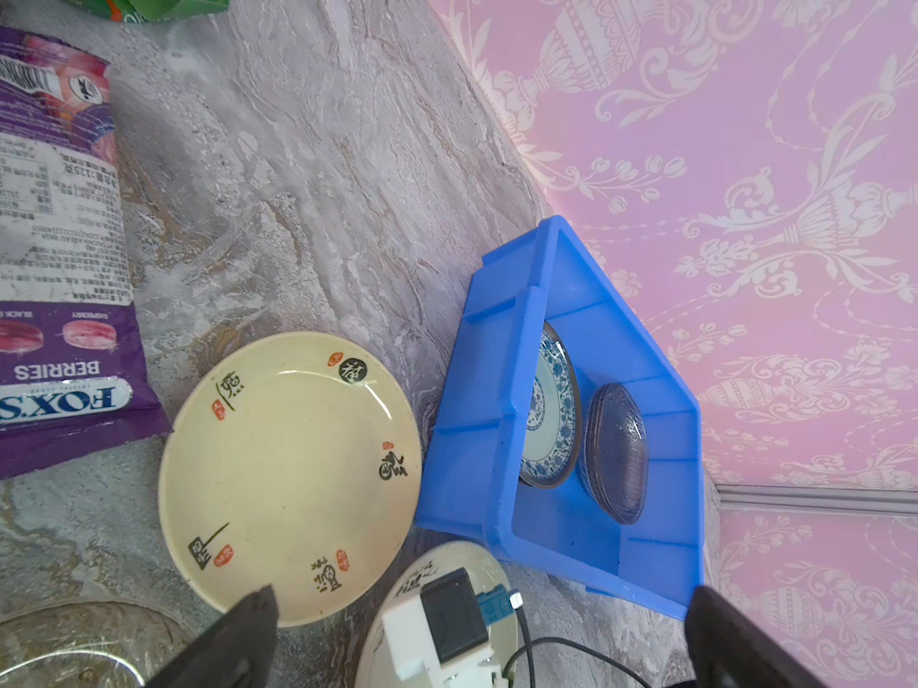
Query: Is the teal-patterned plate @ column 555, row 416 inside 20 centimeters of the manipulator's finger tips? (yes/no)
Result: No
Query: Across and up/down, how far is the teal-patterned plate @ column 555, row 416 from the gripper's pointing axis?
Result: 7.9 centimeters to the right / 14.4 centimeters down
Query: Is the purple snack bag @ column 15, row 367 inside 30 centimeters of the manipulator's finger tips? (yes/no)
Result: Yes
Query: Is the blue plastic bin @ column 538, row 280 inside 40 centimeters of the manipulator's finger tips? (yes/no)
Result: Yes
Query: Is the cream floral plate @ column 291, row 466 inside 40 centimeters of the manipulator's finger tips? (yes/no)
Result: Yes
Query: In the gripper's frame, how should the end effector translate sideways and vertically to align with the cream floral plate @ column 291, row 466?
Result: 10.9 centimeters to the left / 7.1 centimeters down
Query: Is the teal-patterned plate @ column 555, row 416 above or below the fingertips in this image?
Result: Above
